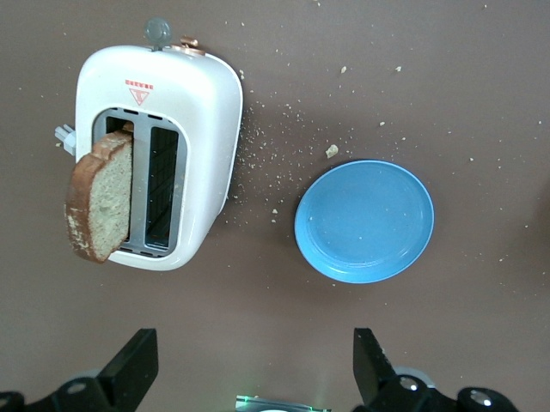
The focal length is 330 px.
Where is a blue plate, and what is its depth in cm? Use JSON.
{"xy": [364, 221], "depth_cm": 49.6}
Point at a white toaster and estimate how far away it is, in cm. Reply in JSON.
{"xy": [203, 112], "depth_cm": 29.3}
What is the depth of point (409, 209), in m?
0.481
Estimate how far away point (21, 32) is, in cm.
41.7
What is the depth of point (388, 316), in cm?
57.3
